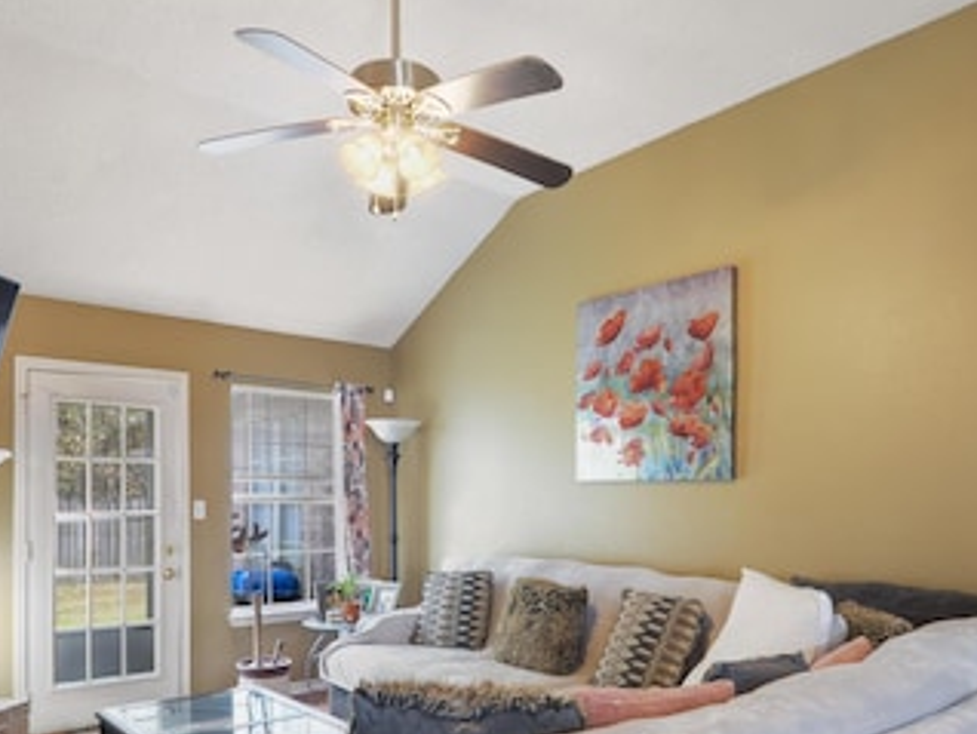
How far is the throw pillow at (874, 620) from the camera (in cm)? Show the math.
Opposite edges: (836, 605), (913, 629)
Real size ~ 26.0 cm
Apparent size = sqrt((913 - 836)**2 + (629 - 605)**2) = 81 px
Focal length ~ 810 px
Distance = focal length * real size / apparent size = 810 * 26.0 / 81 = 260.0 cm
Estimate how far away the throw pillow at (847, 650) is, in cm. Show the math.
Opposite edges: (810, 665), (875, 644)
Real size ~ 18.3 cm
Apparent size = sqrt((875 - 810)**2 + (665 - 644)**2) = 68 px
Distance = focal length * real size / apparent size = 810 * 18.3 / 68 = 218.0 cm
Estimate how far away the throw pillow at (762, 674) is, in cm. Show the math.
Opposite edges: (702, 680), (809, 666)
Real size ~ 26.3 cm
Apparent size = sqrt((809 - 702)**2 + (680 - 666)**2) = 108 px
Distance = focal length * real size / apparent size = 810 * 26.3 / 108 = 197.2 cm
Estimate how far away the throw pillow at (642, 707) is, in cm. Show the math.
Opposite edges: (573, 702), (734, 694)
Real size ~ 32.5 cm
Apparent size = sqrt((734 - 573)**2 + (702 - 694)**2) = 161 px
Distance = focal length * real size / apparent size = 810 * 32.5 / 161 = 163.5 cm
